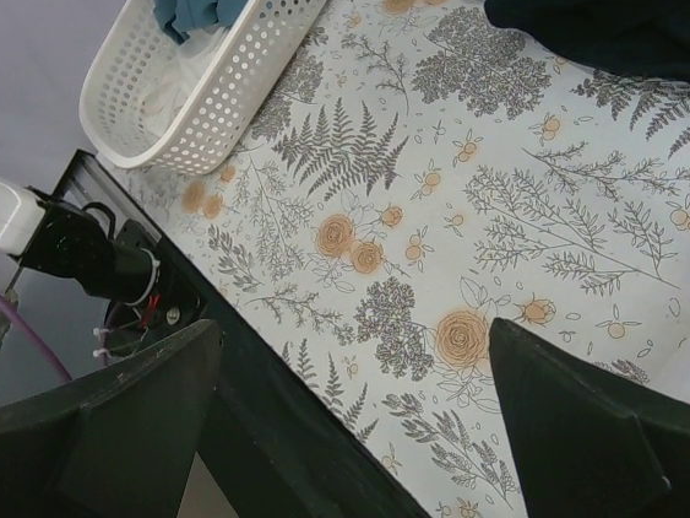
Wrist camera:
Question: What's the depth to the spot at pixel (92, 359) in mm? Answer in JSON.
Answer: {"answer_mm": 581}

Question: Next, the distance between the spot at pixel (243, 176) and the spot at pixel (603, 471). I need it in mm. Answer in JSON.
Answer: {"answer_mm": 476}

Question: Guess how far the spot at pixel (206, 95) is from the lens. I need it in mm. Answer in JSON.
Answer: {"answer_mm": 456}

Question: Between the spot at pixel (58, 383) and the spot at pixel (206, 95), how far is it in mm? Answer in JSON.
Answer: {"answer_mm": 415}

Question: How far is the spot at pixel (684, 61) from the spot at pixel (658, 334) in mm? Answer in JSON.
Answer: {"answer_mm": 167}

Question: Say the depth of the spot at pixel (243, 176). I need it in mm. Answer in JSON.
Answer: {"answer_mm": 513}

